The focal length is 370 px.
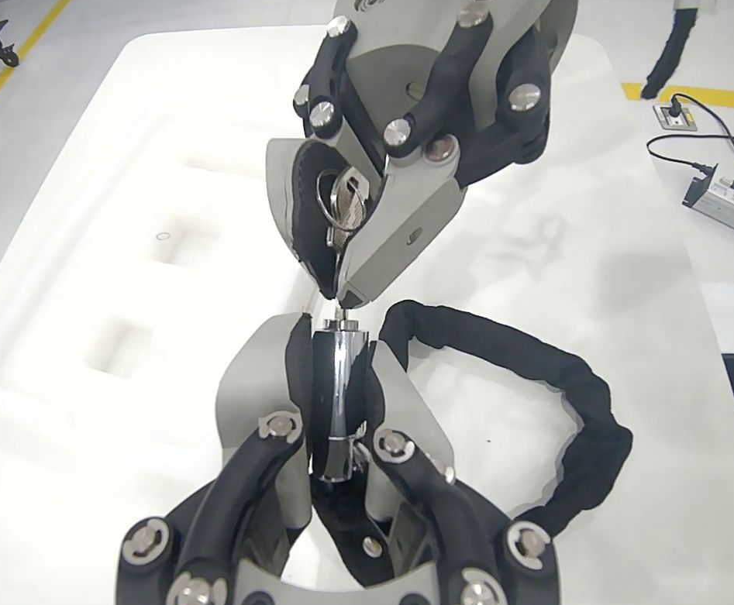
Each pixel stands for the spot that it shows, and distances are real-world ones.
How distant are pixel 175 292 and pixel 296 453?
218mm

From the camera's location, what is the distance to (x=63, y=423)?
0.20m

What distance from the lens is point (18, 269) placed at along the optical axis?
299mm

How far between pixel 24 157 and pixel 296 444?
6.423 ft

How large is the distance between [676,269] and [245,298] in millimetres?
335

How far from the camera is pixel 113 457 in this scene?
0.20 m

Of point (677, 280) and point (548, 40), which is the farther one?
point (677, 280)

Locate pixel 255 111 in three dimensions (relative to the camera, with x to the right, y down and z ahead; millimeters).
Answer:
(-99, -169, 340)

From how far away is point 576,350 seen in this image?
0.885ft

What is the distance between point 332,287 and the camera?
130 millimetres

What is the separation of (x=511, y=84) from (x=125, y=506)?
0.29 meters

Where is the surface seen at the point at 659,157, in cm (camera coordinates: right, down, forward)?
(90.0, -44.5, 120.7)

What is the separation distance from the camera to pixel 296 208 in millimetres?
116

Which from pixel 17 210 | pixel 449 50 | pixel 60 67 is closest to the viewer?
pixel 449 50

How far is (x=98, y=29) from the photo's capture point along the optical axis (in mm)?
1829

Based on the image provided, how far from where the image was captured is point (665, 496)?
219mm

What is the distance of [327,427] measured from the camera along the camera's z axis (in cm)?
10.6

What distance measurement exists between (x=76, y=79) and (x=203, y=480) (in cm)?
217.5

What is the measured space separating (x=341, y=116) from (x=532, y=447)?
22.0 cm

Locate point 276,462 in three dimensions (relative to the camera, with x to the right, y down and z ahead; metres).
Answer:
(-0.019, 0.034, 0.074)

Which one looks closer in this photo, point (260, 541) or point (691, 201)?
point (260, 541)

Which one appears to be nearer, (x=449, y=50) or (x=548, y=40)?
(x=449, y=50)

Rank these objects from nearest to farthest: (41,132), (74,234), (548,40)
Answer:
(548,40)
(74,234)
(41,132)
